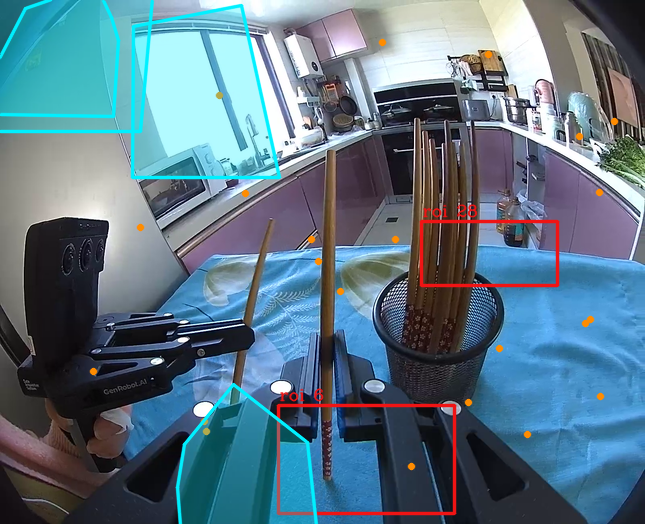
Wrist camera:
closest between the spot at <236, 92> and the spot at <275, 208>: The spot at <275, 208>.
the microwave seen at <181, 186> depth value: 0.82m.
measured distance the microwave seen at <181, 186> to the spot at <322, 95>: 2.22m.
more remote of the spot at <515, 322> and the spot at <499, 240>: The spot at <499, 240>.
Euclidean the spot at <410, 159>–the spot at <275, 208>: 1.71m.
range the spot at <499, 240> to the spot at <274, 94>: 2.40m.
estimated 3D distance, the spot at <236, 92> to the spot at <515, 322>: 2.25m.
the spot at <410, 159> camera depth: 2.09m.
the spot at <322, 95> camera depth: 2.19m.
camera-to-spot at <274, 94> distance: 1.91m.
